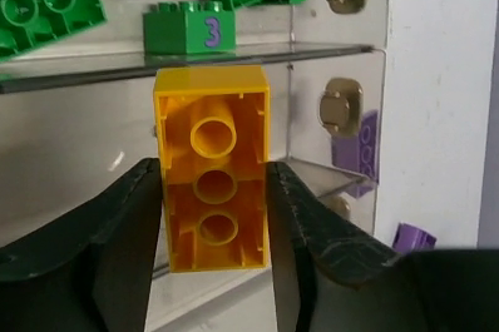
### If this photo were flipped top-to-bottom, on which side of centre would the green lego near (19,5) be: left or right? Format: JSON
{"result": "left"}

### If you edit the photo so the small green studded plastic brick near (188,26) and the green lego near (19,5) trade places, would the small green studded plastic brick near (188,26) then be on the left or right of the green lego near (19,5)? Format: JSON
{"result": "left"}

### If a card slides sideways across the lens and the small green studded plastic brick near (188,26) is still visible after the small purple brick near (354,152) is hidden, which side did the card come from, left or right? Format: JSON
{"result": "right"}

### If a ripple spread out evenly in all directions from the camera, which object would it pass first, the small purple brick near (354,152) or the orange-yellow lego near (211,110)? Format: JSON
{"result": "the orange-yellow lego"}

### With the photo rotated by two full turns, is the orange-yellow lego near (211,110) to the left or right of the small purple brick near (354,152)? Format: JSON
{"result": "left"}

### If a flash went off at the camera, which object would its light reach first, the orange-yellow lego near (211,110) or the small green studded plastic brick near (188,26)? Format: JSON
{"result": "the orange-yellow lego"}

